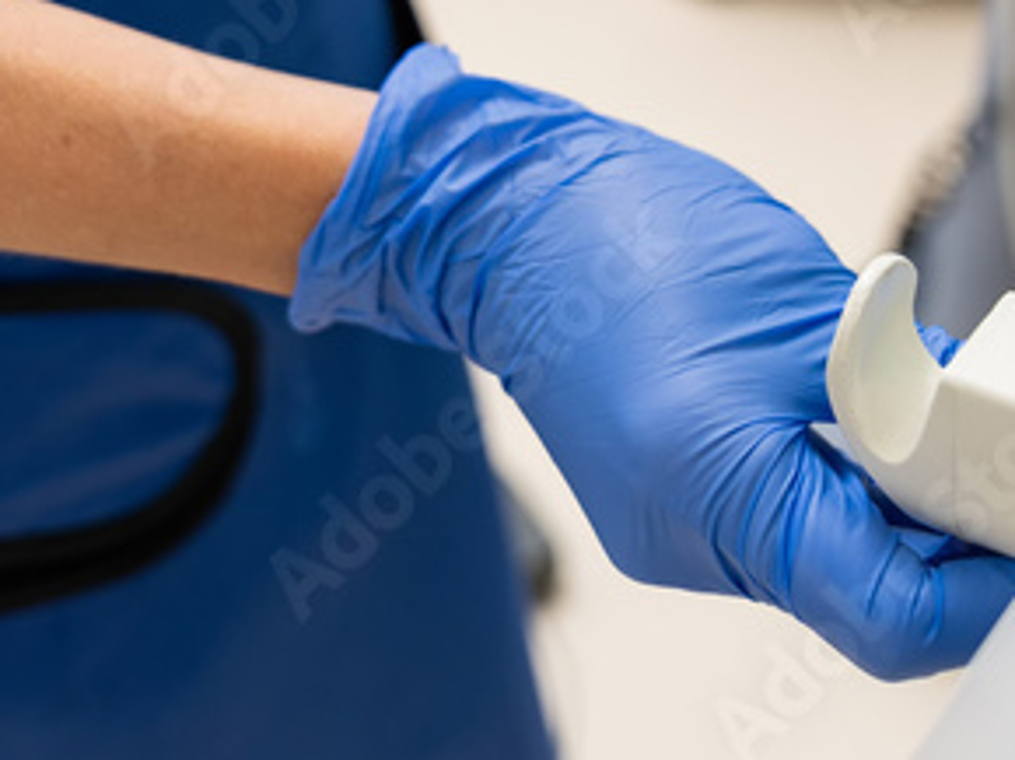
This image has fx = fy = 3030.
Between pixel <621, 740> and pixel <264, 190>, the object deeper in the scene is pixel <621, 740>.
The distance separating the blue nitrile glove @ <645, 348> and pixel <575, 19> is roughly 3.6 feet.
The blue nitrile glove @ <645, 348> sits 2.1 feet from the camera.
Pixel <575, 19> lies at roughly 5.7 feet from the camera.
